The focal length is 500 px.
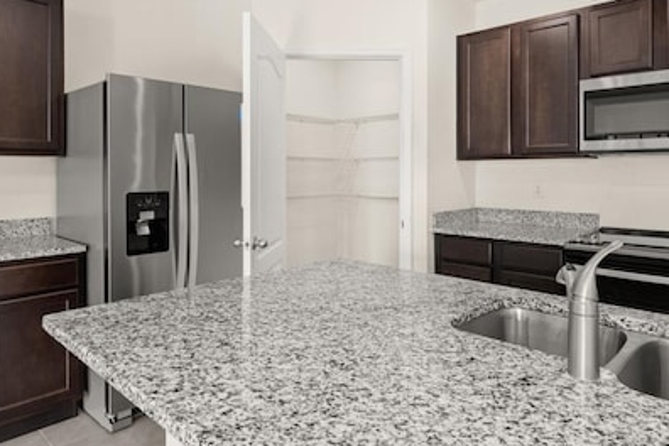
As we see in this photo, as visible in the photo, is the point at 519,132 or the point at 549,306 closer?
the point at 549,306

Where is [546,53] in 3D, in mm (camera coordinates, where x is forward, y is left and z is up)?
(2941, -1296, 1040)

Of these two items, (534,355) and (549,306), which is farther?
(549,306)

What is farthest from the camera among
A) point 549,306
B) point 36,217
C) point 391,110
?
point 391,110

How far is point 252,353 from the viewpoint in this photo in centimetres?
102

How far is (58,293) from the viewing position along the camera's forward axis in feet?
8.32

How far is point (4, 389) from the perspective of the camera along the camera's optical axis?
241cm

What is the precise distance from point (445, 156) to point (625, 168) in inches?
43.1

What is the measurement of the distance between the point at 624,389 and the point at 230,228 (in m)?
2.35

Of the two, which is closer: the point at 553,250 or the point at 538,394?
the point at 538,394

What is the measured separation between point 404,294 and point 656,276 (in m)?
1.55

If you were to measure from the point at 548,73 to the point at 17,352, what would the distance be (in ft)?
10.6

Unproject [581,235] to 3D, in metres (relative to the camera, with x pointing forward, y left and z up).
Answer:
(2.91, -1.45, -0.07)

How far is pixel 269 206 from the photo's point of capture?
2.68 meters

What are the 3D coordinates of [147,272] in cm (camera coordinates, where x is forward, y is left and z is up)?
(260, 95, -25)

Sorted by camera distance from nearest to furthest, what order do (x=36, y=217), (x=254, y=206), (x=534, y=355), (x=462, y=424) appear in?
(x=462, y=424) < (x=534, y=355) < (x=254, y=206) < (x=36, y=217)

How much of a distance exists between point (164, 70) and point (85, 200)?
127 cm

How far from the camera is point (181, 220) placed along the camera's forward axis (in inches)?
105

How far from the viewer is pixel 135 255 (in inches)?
101

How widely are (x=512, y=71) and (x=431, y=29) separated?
1.92 ft

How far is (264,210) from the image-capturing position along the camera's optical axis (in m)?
2.60

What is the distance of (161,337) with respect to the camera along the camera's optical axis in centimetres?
112

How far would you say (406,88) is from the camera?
3121mm
